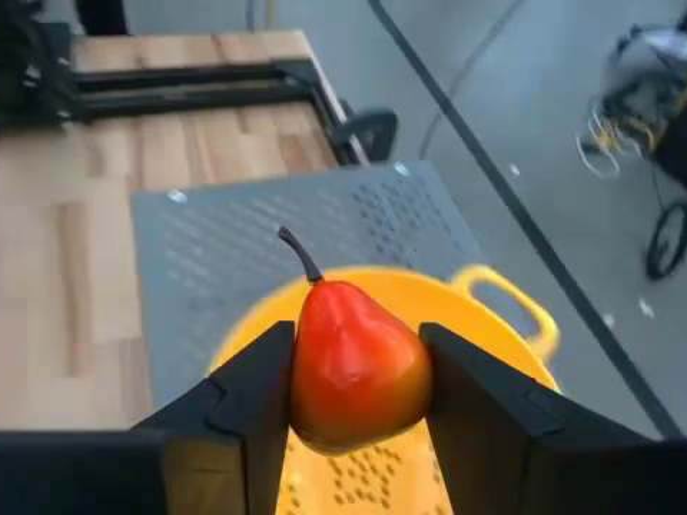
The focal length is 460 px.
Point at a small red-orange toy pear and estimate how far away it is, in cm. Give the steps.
Pixel: (354, 364)
Opposite edges: (295, 341), (416, 334)
Apparent span = sqrt((416 - 295)^2 + (341 - 334)^2) = 121 px
Physical span ≈ 2.5 cm
Depth = focal length * physical span / apparent span = 460 * 2.5 / 121 = 9.5 cm
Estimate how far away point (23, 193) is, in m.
0.496
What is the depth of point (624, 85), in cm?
245.1
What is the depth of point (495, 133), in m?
2.152
